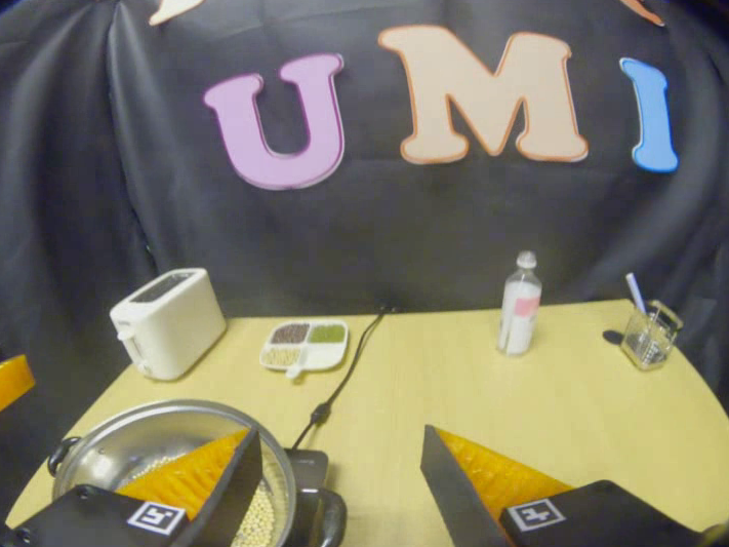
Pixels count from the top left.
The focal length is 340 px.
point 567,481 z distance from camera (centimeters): 26.2
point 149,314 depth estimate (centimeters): 43.0
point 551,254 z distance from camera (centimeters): 60.2
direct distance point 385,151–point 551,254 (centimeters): 40.1
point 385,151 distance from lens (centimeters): 56.0
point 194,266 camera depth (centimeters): 71.6
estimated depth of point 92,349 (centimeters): 51.4
